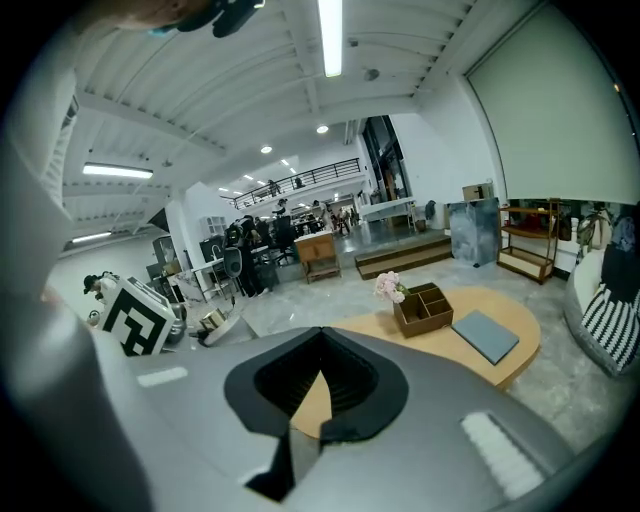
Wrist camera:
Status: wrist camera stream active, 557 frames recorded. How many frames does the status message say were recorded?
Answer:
557 frames
Is the surface at column 393, row 221 in front of the wooden organizer box near column 424, row 308, as seen from the camera? True or false?
Answer:
false
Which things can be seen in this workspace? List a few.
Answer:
Table, brown organizer, pink flowers, shelf, railing, ceiling lights
Is the surface at column 331, row 238 farther from the camera than the surface at column 206, row 290? True or false?
Answer:
false
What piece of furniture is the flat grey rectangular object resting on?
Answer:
Table
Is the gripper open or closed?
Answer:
The gripper is open, with a gap between its jaws.
